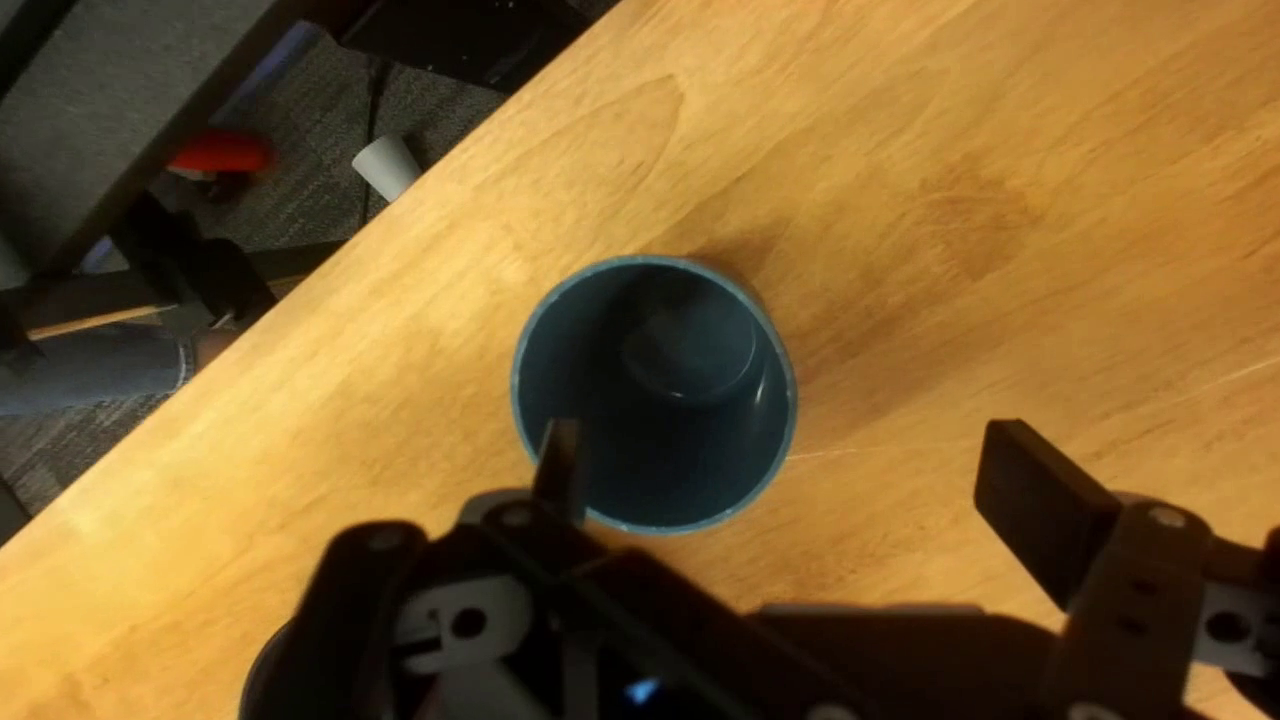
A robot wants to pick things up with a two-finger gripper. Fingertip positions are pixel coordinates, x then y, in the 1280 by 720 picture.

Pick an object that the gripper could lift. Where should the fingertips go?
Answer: [[546, 288], [795, 450]]

